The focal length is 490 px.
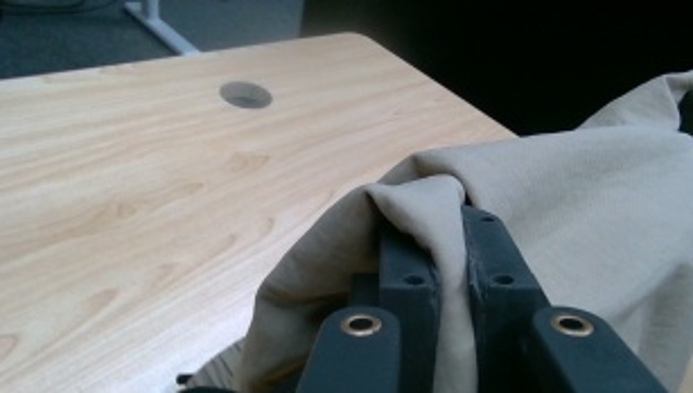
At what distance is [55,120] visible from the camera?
0.399 m

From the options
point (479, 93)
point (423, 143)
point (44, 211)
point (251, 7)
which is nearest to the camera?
point (44, 211)

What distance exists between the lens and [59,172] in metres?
0.358

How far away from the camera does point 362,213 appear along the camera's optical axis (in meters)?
0.099

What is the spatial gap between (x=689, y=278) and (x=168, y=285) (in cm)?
27.4

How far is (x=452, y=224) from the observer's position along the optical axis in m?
0.092

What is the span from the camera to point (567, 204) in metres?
0.128

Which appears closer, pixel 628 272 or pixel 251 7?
pixel 628 272

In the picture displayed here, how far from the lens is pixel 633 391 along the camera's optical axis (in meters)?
0.053

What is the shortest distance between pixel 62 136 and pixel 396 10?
0.975 m

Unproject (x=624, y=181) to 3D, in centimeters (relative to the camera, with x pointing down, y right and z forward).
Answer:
(-0.5, 8.6, 14.4)

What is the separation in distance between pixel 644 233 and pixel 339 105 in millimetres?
423

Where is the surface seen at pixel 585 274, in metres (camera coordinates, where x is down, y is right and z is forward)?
(0.019, 0.057, 0.112)

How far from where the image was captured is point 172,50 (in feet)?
6.093

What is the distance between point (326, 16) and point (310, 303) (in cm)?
140.2

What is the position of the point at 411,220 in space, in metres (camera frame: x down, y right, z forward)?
(0.004, 0.013, 0.091)

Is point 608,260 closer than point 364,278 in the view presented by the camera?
No

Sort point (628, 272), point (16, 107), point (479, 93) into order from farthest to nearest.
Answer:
point (479, 93) → point (16, 107) → point (628, 272)

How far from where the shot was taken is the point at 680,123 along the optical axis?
20.5 cm

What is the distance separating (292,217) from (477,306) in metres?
0.308

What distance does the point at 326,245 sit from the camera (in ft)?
0.339

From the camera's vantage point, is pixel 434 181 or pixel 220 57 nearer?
pixel 434 181

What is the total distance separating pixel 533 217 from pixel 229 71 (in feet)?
1.500
